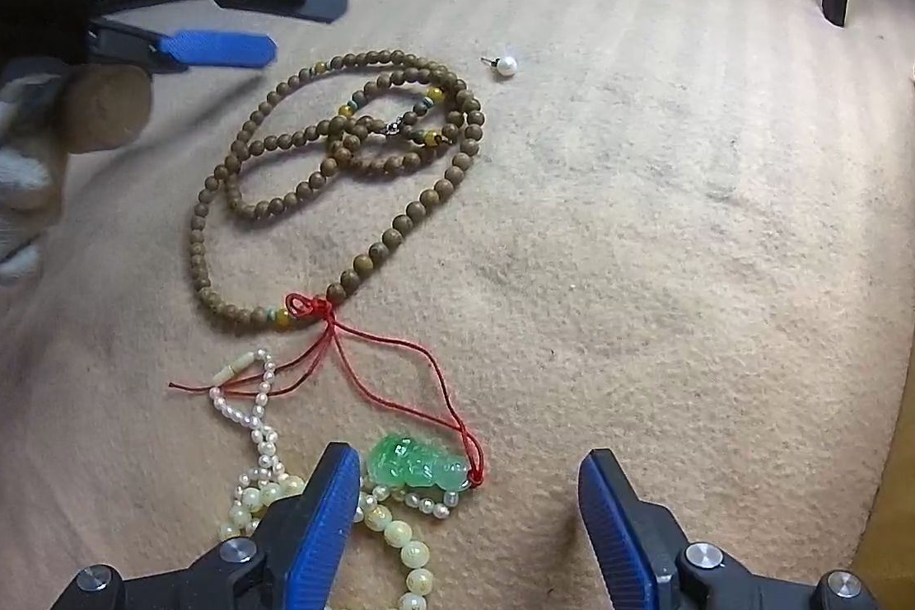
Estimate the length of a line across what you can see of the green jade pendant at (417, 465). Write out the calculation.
Real size ~ 1.4 cm
Edge pixels: (416, 488), (419, 439)
Size in the image = sqrt((419 - 416)**2 + (488 - 439)**2) = 49 px
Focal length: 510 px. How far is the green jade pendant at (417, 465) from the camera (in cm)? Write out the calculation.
Distance from the camera = focal length * real size / size in the image = 510 * 1.4 / 49 = 14.6 cm
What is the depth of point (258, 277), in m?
0.179
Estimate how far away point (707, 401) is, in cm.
13.0
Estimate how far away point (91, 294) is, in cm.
20.3
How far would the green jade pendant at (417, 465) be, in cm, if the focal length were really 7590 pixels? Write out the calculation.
Distance from the camera = focal length * real size / size in the image = 7590 * 1.4 / 49 = 216.9 cm
